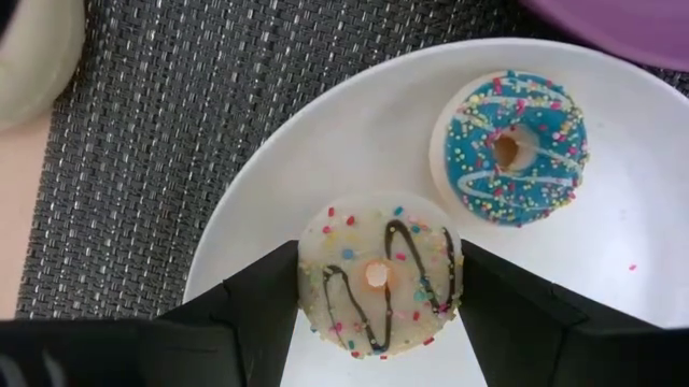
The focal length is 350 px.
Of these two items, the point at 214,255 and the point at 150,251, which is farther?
the point at 150,251

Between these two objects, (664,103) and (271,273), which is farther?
(664,103)

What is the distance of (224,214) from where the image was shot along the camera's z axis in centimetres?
9.9

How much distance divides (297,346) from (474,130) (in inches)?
3.75

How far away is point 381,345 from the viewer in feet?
0.30

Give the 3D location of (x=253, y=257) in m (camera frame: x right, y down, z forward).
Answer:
(-0.029, 0.019, 0.110)

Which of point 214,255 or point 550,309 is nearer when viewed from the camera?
point 550,309

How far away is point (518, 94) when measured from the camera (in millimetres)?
101

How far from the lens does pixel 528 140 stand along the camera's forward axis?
104 mm

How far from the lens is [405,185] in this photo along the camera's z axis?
0.378 ft

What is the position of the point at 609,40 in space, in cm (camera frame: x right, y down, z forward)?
(7.2, -4.3, 9.5)

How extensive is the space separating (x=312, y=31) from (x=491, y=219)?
84mm

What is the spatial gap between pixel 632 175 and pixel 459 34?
7.5cm

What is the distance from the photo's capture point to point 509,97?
10.1 centimetres

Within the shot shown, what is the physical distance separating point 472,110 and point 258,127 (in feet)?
0.23

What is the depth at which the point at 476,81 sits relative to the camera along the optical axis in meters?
0.10

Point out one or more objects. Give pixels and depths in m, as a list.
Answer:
- white sprinkled donut (376,276): 0.089 m
- blue donut (515,147): 0.105 m

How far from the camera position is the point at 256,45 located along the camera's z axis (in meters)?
0.12
